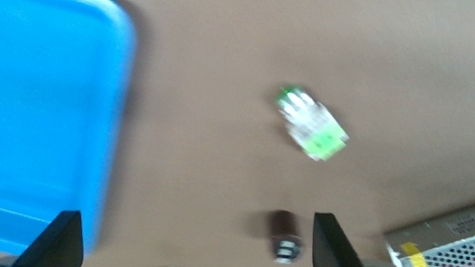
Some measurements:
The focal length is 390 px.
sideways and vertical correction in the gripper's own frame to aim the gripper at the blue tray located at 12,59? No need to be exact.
7 in left, 3 in up
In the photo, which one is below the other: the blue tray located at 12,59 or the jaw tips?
the jaw tips
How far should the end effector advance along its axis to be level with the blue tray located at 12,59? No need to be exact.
8 in
